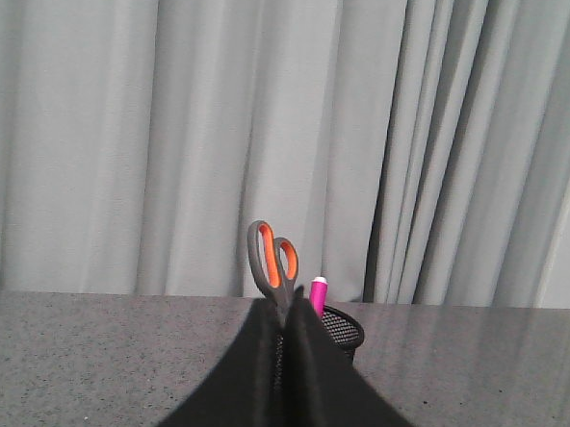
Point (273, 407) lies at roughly 9.4 cm from the camera.
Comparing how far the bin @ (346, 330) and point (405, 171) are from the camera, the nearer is the bin @ (346, 330).
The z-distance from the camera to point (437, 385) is 56.5 cm.
